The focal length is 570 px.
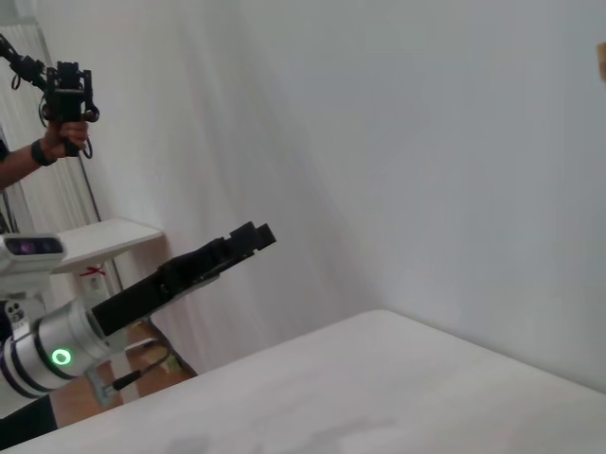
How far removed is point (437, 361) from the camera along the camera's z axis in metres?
0.70

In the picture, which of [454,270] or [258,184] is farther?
[258,184]

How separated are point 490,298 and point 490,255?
0.184ft

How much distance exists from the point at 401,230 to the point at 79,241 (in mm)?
1712

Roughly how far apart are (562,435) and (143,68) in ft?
4.80

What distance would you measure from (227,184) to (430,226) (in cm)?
68.3

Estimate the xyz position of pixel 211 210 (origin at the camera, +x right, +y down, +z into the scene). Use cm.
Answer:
(-25.2, -4.7, 147.8)

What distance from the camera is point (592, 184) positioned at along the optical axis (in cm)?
53.4

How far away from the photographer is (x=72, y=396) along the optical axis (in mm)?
2748

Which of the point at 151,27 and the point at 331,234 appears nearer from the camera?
the point at 331,234

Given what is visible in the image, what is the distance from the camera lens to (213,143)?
1.33 meters

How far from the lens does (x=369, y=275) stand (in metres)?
0.91

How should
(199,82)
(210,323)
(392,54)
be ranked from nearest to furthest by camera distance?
(392,54) < (199,82) < (210,323)

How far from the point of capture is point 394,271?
0.85m

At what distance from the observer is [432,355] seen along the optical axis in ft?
2.38

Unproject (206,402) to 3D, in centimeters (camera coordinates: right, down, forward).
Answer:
(-12.9, 21.9, 72.3)

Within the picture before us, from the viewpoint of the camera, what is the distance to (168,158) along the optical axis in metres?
1.68

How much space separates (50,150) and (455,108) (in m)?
0.84

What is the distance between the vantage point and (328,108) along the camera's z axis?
87.6cm

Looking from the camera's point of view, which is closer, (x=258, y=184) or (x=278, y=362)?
(x=278, y=362)

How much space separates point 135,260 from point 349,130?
6.264ft

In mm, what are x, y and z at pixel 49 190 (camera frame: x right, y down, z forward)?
(-1350, -198, 3007)

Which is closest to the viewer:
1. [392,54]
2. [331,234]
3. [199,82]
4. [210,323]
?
[392,54]
